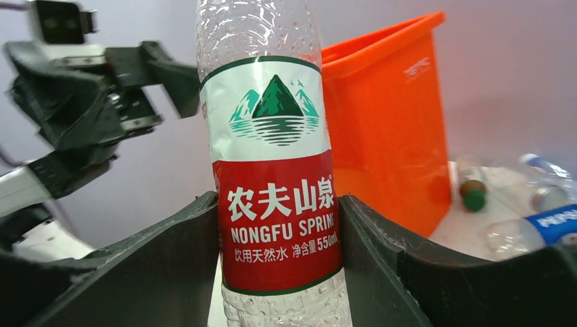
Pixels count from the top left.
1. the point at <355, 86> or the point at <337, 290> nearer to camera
The point at <337, 290>
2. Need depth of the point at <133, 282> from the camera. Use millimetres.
60mm
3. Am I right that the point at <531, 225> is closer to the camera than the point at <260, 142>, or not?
No
